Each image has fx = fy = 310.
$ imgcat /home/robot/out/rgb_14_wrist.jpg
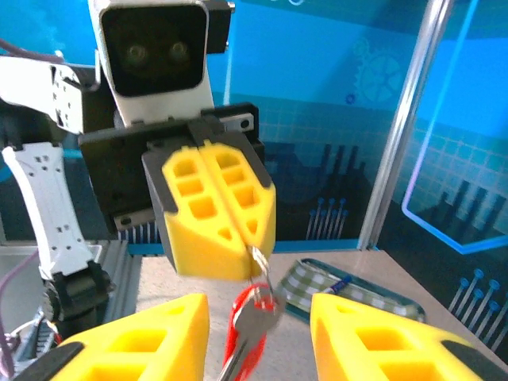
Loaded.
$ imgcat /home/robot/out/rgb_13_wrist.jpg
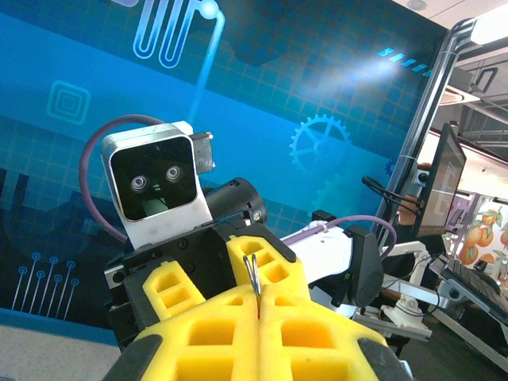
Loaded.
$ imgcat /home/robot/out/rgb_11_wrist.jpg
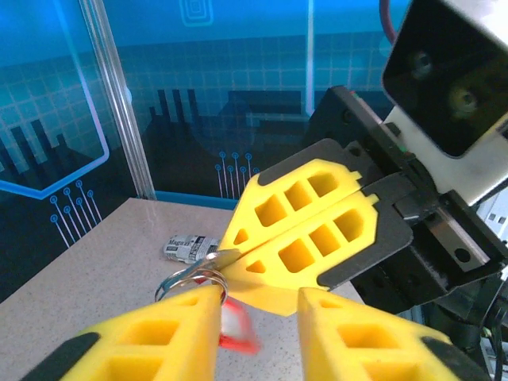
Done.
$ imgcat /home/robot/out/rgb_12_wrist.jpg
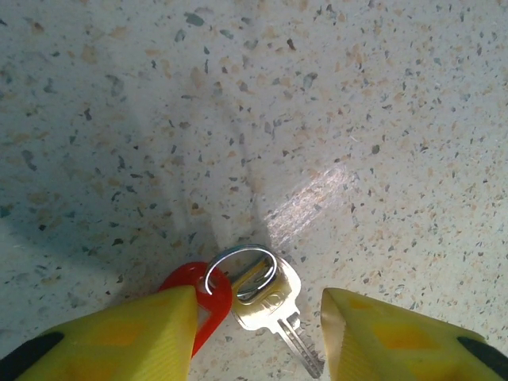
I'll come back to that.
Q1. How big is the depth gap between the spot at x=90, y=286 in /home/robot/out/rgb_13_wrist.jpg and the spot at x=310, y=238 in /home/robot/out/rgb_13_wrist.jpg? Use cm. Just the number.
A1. 32.8

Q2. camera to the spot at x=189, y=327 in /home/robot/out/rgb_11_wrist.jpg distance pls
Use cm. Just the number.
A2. 6.7

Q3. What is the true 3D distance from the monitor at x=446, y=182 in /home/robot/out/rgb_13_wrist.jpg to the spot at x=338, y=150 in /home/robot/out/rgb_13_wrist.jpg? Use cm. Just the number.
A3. 25.2

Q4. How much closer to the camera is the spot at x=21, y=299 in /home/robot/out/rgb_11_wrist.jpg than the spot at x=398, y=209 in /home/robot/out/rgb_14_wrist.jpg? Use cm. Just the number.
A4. 30.6

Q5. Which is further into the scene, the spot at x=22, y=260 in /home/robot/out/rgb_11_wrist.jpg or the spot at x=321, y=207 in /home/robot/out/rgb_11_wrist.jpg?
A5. spot at x=22, y=260 in /home/robot/out/rgb_11_wrist.jpg

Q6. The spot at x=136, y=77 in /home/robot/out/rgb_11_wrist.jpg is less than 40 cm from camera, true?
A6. no

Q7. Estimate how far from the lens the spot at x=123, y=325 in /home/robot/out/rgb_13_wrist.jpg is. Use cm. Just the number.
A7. 16.2

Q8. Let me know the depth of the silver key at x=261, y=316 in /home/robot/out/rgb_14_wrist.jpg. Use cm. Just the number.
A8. 11.9

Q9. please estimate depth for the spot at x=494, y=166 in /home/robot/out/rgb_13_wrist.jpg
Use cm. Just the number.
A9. 469.9

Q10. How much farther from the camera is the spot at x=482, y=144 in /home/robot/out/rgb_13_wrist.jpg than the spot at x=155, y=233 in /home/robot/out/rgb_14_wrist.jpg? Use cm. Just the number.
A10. 405.0

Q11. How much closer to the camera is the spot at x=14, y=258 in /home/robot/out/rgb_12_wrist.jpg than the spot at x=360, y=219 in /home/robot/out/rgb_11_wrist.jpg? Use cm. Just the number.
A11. 3.6

